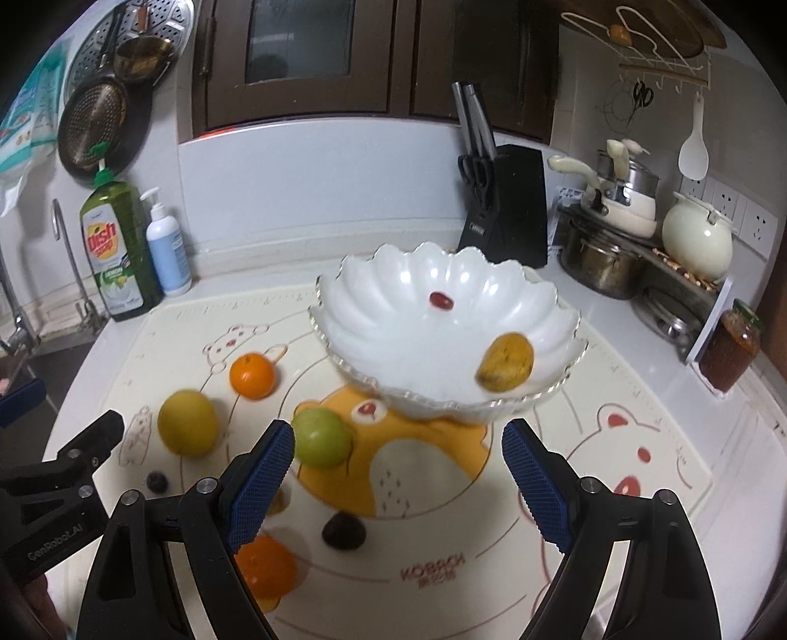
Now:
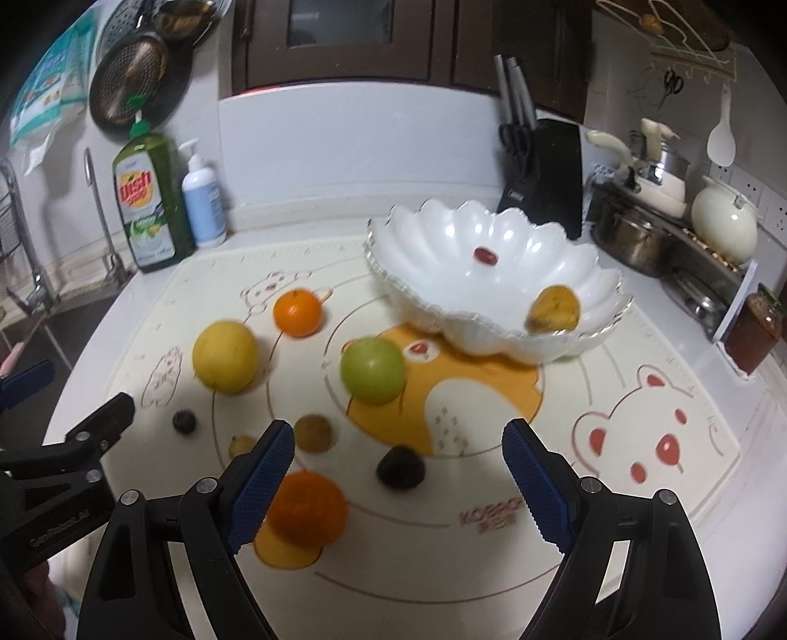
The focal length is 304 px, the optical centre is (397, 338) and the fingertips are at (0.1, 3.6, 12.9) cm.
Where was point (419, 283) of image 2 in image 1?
[372, 338]
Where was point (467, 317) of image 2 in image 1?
[399, 394]
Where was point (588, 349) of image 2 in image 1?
[538, 402]
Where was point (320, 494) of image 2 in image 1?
[273, 552]
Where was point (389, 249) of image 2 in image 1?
[340, 304]
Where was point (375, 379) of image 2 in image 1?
[318, 448]
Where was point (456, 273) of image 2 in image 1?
[412, 320]
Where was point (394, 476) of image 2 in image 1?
[337, 538]
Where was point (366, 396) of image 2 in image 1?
[313, 463]
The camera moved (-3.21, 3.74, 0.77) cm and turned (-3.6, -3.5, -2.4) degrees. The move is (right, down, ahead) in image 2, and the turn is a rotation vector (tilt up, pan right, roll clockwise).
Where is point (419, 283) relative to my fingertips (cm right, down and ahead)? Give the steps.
Match in image 1: (372, 338)
Lens distortion: small
Without the rotation = (372, 338) rotated by (3.6, 3.5, 2.4) degrees = (391, 318)
Parallax in y = 318 - 283 = 35 px
Pixels from centre = 318 - 338 = -20 px
Depth = (focal length * move down - pixels from centre * move ahead) / parallax = (304 * 3.74 - (-20) * 0.77) / 35 = (1136.96 - (-15.4)) / 35 = 1152.36 / 35 = 32.9 cm
Right of the camera = (x - centre x) * depth / focal length = (419 - 397) * 32.9 / 304 = 2.4 cm
Down from the camera = (y - centre y) * depth / focal length = (283 - 338) * 32.9 / 304 = -6.0 cm
Offset = (right, down, depth) - fingertips = (2.4, -6.0, 32.9) - (0.1, 3.6, 12.9) = (2.3, -9.6, 20.0) cm
Between the fingers? no
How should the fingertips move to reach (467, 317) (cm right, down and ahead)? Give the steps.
Match in image 1: (399, 394)
Lens distortion: small
Without the rotation = (399, 394) rotated by (3.6, 3.5, 2.4) degrees = (416, 375)
Parallax in y = 375 - 317 = 58 px
Pixels from centre = 375 - 338 = 37 px
Depth = (focal length * move down - pixels from centre * move ahead) / parallax = (304 * 3.74 - 37 * 0.77) / 58 = (1136.96 - 28.49) / 58 = 1108.47 / 58 = 19.1 cm
Right of the camera = (x - centre x) * depth / focal length = (467 - 397) * 19.1 / 304 = 4.4 cm
Down from the camera = (y - centre y) * depth / focal length = (317 - 338) * 19.1 / 304 = -1.3 cm
Offset = (right, down, depth) - fingertips = (4.4, -1.3, 19.1) - (0.1, 3.6, 12.9) = (4.3, -4.9, 6.2) cm
Between the fingers? no
